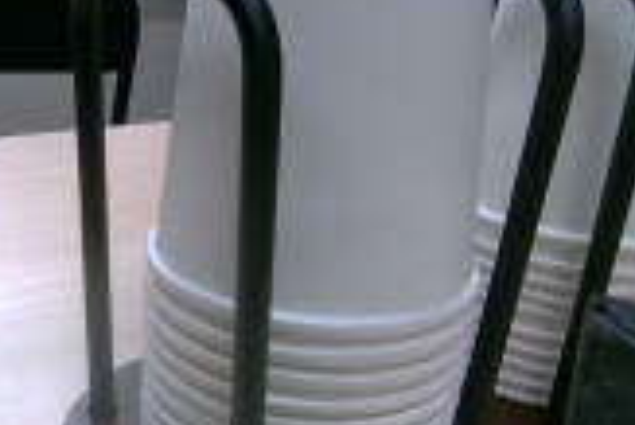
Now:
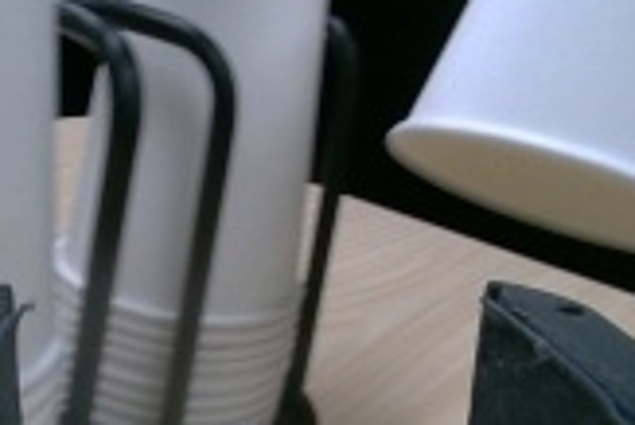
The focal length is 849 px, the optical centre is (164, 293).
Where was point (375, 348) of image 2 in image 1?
out of view
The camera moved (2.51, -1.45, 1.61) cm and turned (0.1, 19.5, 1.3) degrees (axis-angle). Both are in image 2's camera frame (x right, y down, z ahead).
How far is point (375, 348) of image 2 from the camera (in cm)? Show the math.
Same point in image 1: out of view, so can't triangulate
Estimated depth ≈ 36.3 cm
